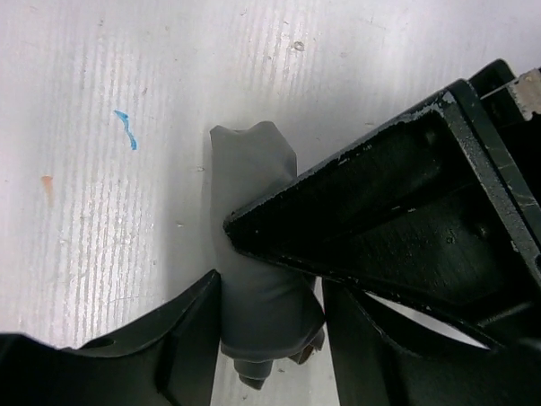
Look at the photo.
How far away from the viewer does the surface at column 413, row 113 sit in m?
About 0.089 metres.
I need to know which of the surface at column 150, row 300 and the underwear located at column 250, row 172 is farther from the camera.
The surface at column 150, row 300.
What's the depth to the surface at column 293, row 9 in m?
About 0.152 metres.
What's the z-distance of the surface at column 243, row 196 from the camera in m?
About 0.123 metres.
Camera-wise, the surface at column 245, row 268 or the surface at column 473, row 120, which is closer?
The surface at column 473, row 120.
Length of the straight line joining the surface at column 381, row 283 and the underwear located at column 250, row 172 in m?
About 0.056 metres.
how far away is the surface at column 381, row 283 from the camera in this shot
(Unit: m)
About 0.107 metres.
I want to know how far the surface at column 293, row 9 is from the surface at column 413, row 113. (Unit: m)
About 0.091 metres.
